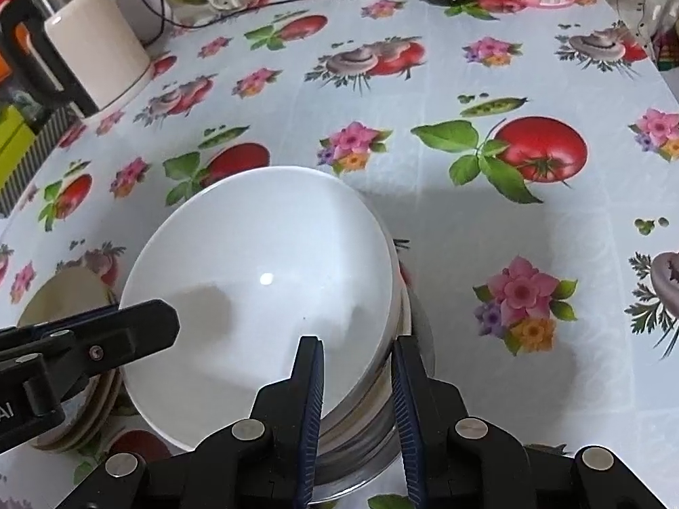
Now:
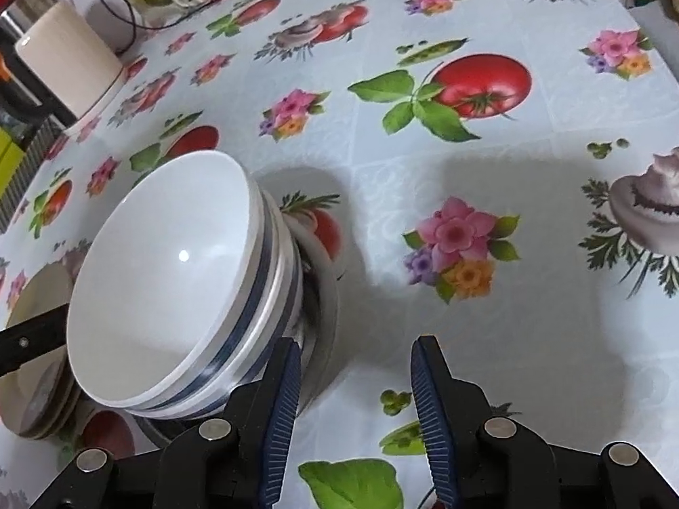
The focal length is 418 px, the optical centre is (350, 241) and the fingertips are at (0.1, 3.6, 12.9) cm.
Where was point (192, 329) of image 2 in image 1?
[256, 361]
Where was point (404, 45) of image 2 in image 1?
[465, 94]
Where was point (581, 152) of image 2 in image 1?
[629, 226]
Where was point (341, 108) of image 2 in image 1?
[405, 150]
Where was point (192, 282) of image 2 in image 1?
[262, 309]
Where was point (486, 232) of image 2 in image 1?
[548, 292]
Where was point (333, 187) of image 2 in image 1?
[401, 231]
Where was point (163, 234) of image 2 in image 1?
[237, 249]
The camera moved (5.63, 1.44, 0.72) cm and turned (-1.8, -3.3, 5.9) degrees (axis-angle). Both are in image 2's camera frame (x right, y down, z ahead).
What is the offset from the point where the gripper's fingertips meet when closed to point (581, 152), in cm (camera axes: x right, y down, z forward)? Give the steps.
Match in image 1: (629, 226)
Lens distortion: too large to triangulate
Depth ≈ 19.8 cm
Right of the camera ≈ 12.5 cm
Down from the camera ≈ -4.8 cm
From the fingertips = (right, down, depth) - fingertips = (12.5, -4.8, 19.8) - (0.1, 3.6, 12.9) = (12.4, -8.4, 6.9) cm
Would the fingertips close on that exact spot? no
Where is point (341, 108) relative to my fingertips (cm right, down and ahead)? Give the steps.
Match in image 1: (405, 150)
Lens distortion: small
Without the rotation = (405, 150) rotated by (1.8, 3.3, -5.9) degrees = (420, 129)
Parallax in x = 420 - 341 = 79 px
Pixels from centre = 420 - 350 = 70 px
Depth = (focal length × move right - pixels from centre × move ahead) / parallax = (418 × 5.63 - 70 × 0.72) / 79 = (2353.34 - 50.4) / 79 = 2302.94 / 79 = 29.2 cm
Right of the camera ≈ -0.6 cm
Down from the camera ≈ -9.5 cm
From the fingertips = (right, down, depth) - fingertips = (-0.6, -9.5, 29.2) - (0.1, 3.6, 12.9) = (-0.7, -13.1, 16.3) cm
Would the fingertips close on that exact spot? no
